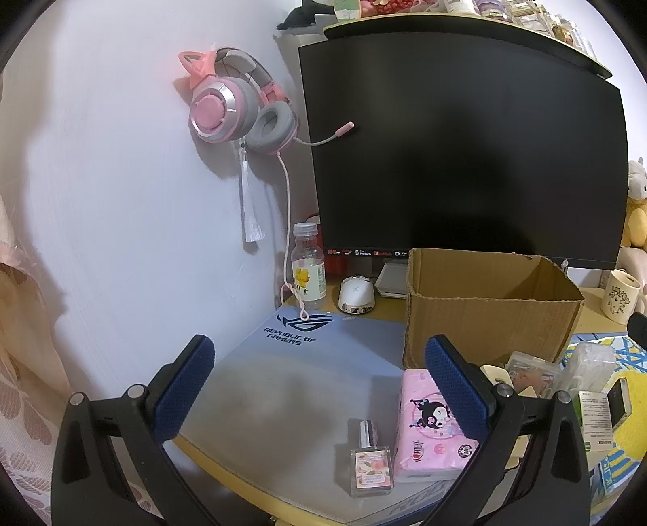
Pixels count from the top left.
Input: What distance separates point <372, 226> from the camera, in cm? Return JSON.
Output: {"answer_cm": 37.9}
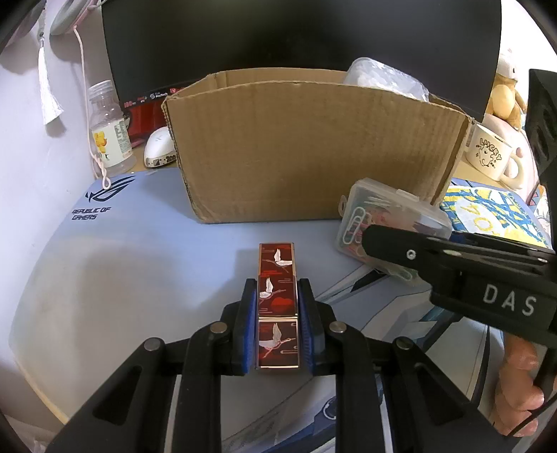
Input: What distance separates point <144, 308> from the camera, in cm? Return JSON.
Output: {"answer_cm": 12.0}
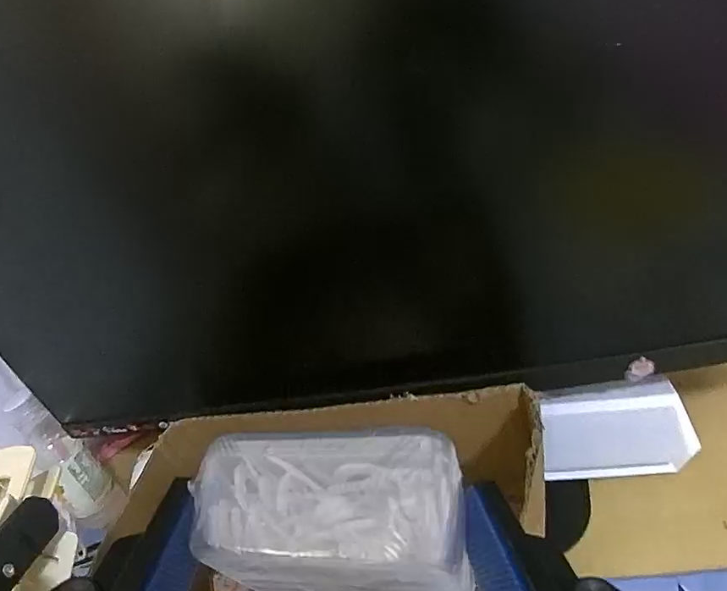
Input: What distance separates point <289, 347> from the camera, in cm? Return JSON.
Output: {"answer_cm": 28.6}
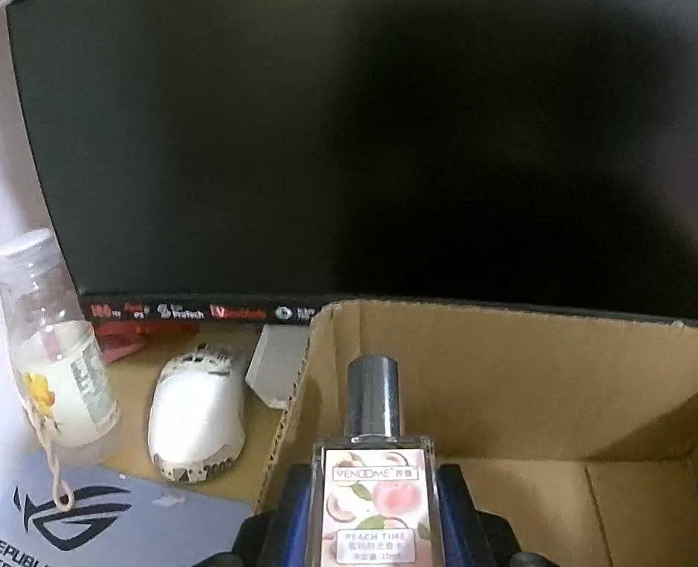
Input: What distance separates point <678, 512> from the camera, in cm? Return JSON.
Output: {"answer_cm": 19.1}
